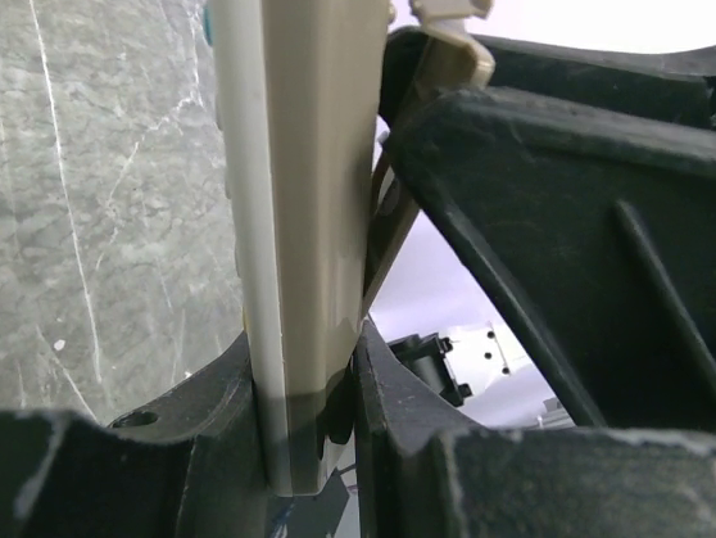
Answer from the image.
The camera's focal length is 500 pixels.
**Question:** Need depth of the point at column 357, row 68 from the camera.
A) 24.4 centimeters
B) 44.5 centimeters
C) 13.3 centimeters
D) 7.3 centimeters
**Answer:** D)

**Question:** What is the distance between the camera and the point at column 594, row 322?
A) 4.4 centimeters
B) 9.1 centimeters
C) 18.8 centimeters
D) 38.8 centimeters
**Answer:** B)

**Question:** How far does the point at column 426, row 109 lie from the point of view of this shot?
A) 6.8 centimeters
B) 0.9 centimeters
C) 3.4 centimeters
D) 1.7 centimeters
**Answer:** A)

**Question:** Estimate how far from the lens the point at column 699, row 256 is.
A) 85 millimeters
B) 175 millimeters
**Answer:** A)

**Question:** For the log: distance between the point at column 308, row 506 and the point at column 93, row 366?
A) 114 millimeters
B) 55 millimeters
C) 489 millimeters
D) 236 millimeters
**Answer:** D)

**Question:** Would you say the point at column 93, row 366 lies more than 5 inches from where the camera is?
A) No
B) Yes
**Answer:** B)

